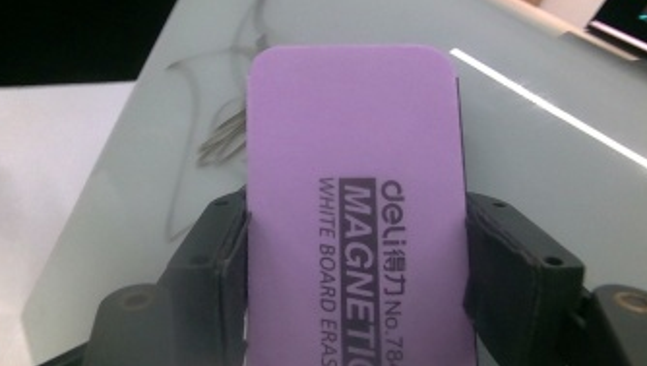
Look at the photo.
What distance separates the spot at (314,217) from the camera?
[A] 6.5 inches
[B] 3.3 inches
[B] 3.3 inches
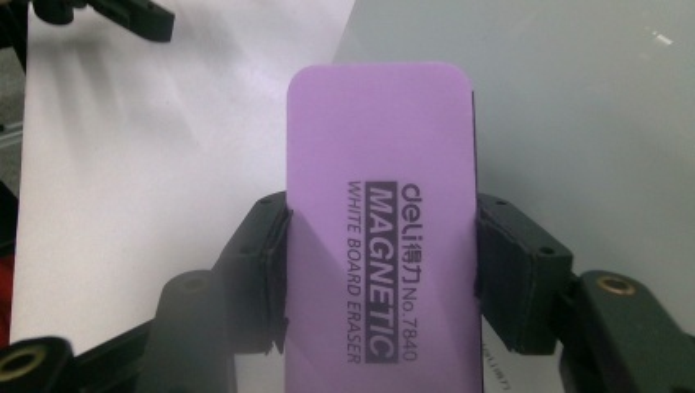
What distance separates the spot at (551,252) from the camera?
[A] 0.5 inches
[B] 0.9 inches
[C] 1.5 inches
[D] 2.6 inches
[D] 2.6 inches
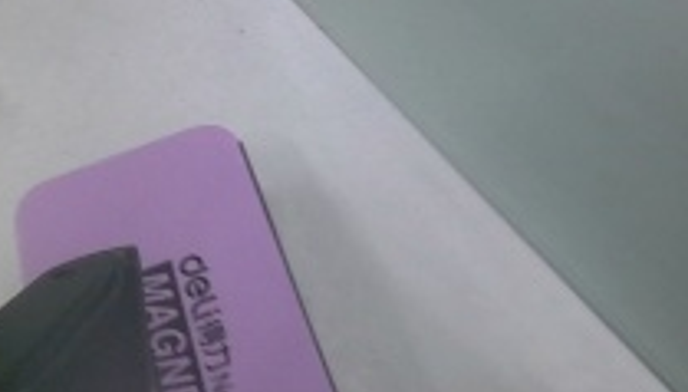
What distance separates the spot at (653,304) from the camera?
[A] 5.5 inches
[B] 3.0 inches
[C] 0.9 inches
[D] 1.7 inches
[A] 5.5 inches
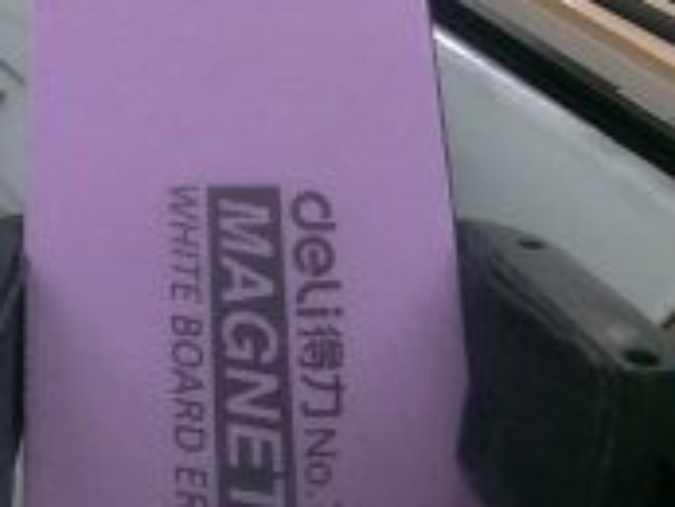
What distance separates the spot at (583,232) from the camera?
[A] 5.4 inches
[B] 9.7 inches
[A] 5.4 inches
